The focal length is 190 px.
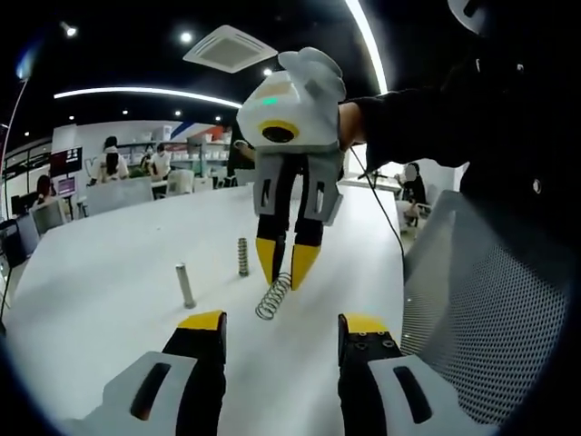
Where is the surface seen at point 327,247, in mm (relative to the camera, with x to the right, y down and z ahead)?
(85, 46, 405)

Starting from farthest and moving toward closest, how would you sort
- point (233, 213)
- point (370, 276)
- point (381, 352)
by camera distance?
point (233, 213), point (370, 276), point (381, 352)

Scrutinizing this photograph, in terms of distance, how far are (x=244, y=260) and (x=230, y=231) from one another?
0.230 m

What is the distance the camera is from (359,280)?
280 mm

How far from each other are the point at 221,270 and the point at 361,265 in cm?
24.5

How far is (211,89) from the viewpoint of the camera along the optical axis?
325.8cm

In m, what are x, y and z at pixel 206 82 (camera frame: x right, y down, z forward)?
(-1.700, -3.010, 2.934)

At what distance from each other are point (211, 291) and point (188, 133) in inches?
206.01

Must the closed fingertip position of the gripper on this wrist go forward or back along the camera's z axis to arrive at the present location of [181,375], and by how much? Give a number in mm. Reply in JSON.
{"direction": "back", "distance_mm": 71}

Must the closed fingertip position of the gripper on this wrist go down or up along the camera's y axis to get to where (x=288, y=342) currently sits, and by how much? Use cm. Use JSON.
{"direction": "down", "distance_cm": 5.7}

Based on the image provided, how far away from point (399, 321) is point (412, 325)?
20mm

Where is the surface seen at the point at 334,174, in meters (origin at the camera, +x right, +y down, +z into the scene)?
(0.040, -0.043, 0.156)

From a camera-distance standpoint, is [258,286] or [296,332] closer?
[296,332]

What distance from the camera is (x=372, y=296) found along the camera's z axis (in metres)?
0.238

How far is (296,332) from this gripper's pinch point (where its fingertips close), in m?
0.083

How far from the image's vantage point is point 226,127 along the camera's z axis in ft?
15.647

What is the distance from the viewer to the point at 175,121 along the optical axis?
12.448ft

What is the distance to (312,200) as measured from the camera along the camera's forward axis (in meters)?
0.162

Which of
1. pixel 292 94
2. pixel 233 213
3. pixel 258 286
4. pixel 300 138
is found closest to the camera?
pixel 292 94

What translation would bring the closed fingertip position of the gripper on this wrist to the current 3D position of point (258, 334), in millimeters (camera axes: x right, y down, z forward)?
(-34, 53, 59)

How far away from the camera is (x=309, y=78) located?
0.101 metres

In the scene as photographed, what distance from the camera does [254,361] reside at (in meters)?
0.141

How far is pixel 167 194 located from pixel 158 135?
96.69 inches

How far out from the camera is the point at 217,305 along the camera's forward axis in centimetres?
21.2

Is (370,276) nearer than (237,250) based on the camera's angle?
Yes

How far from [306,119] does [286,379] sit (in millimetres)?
198

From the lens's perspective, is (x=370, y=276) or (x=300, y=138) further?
(x=370, y=276)
